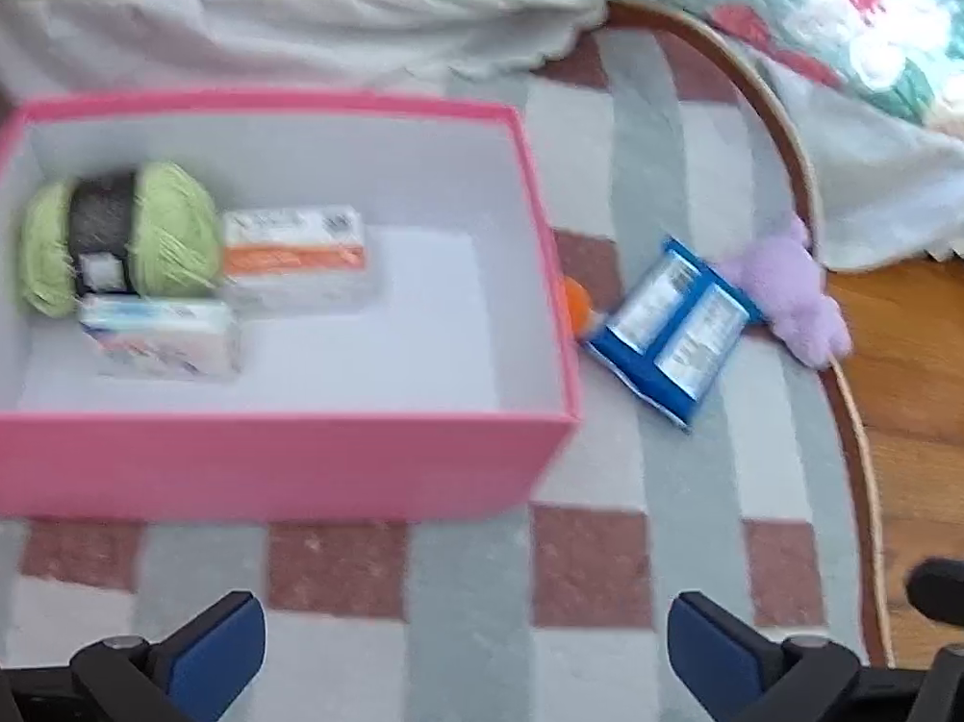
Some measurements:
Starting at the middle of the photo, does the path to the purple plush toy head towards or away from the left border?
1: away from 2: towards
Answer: 1
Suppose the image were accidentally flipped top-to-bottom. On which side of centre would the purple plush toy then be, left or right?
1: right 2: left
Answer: 1
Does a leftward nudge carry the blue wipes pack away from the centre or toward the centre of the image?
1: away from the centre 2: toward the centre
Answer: 2
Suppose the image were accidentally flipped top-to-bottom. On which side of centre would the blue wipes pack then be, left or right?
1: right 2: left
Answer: 1
